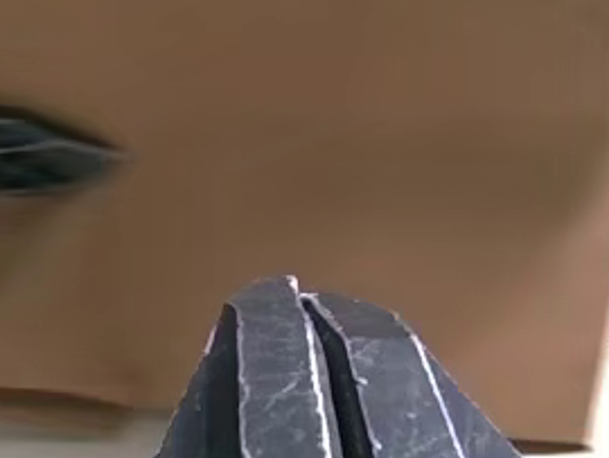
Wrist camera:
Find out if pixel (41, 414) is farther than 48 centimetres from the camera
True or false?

False

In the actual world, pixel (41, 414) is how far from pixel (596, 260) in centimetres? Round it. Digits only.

15

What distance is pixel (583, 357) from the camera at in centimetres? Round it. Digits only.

22

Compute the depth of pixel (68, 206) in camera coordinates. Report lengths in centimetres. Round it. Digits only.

23

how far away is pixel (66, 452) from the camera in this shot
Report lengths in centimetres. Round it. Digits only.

24

